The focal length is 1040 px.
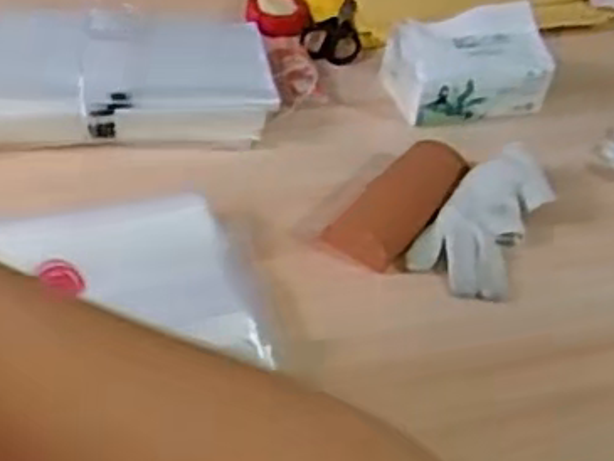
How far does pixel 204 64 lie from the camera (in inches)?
39.12

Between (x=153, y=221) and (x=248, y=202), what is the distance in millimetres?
113

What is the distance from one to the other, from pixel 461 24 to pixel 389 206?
23.5cm

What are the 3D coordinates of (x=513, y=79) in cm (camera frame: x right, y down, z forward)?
(19.9, -14.5, 102.4)

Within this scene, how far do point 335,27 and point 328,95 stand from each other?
13.1cm

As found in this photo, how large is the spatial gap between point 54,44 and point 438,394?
481 millimetres

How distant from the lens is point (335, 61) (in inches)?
43.85

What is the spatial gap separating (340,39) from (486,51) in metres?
0.183

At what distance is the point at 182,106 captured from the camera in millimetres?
975

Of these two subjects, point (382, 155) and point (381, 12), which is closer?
point (382, 155)

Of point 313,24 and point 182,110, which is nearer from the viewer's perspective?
point 182,110

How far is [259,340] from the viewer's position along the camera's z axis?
0.786 meters

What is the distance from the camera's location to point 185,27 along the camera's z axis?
39.50 inches

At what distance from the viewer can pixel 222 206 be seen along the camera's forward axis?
3.107 feet

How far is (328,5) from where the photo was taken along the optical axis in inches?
45.58

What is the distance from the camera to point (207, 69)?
99.3cm

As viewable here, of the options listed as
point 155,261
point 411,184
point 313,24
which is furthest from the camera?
point 313,24

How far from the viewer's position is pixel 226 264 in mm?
834

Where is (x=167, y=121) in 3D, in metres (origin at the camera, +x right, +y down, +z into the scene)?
(-0.131, -0.102, 0.970)

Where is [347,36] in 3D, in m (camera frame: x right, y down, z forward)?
(0.044, -0.211, 1.138)

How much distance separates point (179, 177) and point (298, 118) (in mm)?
147

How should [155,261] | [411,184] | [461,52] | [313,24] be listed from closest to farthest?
[155,261] < [411,184] < [461,52] < [313,24]
